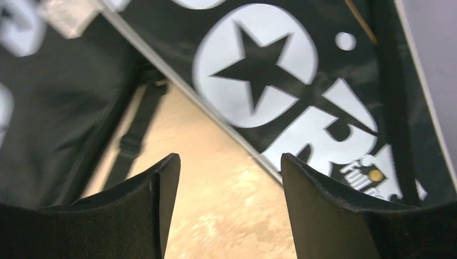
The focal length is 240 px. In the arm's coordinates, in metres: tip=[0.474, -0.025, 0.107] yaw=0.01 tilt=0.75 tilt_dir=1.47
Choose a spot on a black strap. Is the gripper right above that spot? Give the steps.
Black strap: pixel (130, 143)
Going straight down, the gripper lands at: (221, 133)
Error right in the image ≈ -0.092 m
Error up in the image ≈ -0.007 m
Image right, in the arm's axes = (cos(yaw), sin(yaw)) = (cos(0.01), sin(0.01)) = (1.000, 0.010)
Image up, in the arm's axes = (-sin(yaw), cos(yaw)) = (-0.010, 1.000)
Move = error right × image right + error up × image up = -0.092 × (1.000, 0.010) + (-0.007) × (-0.010, 1.000) = (-0.092, -0.008) m
New position = tip + move = (0.474, -0.025) + (-0.092, -0.008) = (0.382, -0.033) m
Length of the move = √((-0.092)² + (-0.008)²) = 0.092 m
Lined up (within 0.02 m)? 0.092 ≥ 0.02, so no
